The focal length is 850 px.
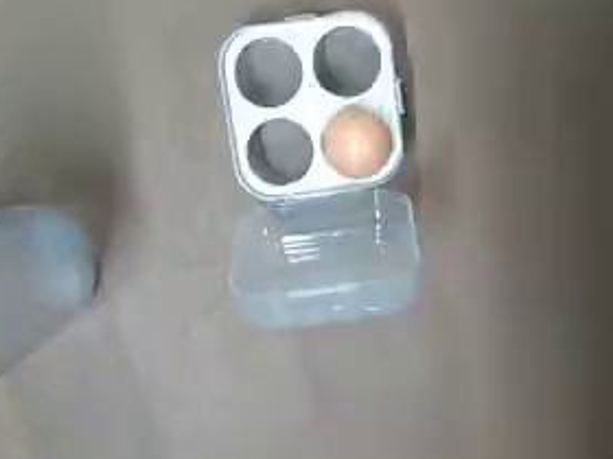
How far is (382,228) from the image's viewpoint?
496 millimetres

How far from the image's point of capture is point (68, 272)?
1.731ft

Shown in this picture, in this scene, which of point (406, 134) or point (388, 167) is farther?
point (406, 134)

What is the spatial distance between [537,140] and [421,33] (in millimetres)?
98

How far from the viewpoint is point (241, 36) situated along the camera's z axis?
50.9cm

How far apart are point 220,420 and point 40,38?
0.273 metres

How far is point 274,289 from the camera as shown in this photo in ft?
1.416

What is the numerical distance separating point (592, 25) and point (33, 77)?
0.348 m

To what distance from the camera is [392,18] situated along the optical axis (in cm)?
53.5

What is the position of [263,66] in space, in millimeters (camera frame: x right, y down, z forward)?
(-25, -96, 525)

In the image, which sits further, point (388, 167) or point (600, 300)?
point (600, 300)

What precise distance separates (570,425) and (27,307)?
0.356 meters

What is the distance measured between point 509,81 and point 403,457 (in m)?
0.258

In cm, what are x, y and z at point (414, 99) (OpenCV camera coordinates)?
(6.8, -8.0, 54.0)

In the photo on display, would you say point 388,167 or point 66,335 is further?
point 66,335

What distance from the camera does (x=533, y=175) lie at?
21.31 inches

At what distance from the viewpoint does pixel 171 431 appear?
0.581 m

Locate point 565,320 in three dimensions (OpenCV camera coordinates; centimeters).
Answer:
(17.1, 6.0, 55.1)

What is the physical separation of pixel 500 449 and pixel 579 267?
0.135 metres

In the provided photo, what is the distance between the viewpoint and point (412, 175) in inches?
21.52

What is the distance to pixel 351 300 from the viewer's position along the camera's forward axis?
429 millimetres
